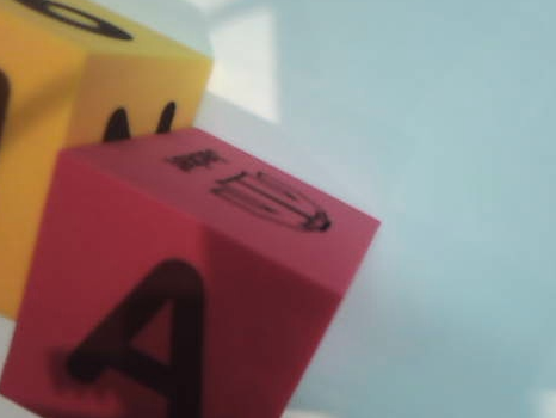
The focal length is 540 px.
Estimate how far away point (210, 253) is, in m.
0.087
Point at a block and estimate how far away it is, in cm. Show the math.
Pixel: (192, 271)
Edges: (40, 233), (304, 369)
Apparent span = sqrt((304 - 40)**2 + (369 - 233)**2) = 297 px
True span ~ 4.9 cm
Distance = focal length * true span / apparent span = 540 * 4.9 / 297 = 8.9 cm
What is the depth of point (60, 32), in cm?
8.4
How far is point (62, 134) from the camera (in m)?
0.085
